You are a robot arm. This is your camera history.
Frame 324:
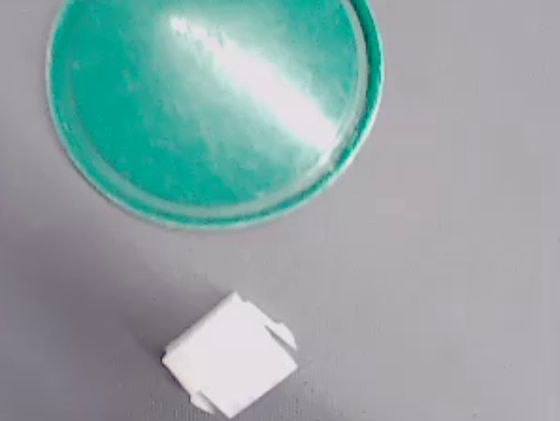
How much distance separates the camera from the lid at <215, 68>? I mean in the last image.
5.2in.
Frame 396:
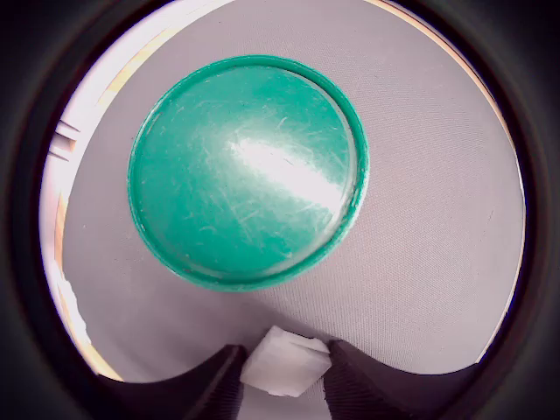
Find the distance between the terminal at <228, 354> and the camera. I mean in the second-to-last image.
5.2in.
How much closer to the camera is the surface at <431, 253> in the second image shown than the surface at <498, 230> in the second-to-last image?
2.6in.
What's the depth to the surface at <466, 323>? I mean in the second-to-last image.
5.6in.
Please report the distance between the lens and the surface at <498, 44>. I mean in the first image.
5.7in.
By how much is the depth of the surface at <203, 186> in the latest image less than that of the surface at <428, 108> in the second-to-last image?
2.5in.
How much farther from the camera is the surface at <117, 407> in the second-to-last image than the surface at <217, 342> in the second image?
2.2in.
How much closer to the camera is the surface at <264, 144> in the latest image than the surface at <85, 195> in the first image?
2.1in.
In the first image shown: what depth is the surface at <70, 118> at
4.9in.
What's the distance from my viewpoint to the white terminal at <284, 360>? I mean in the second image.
2.6in.
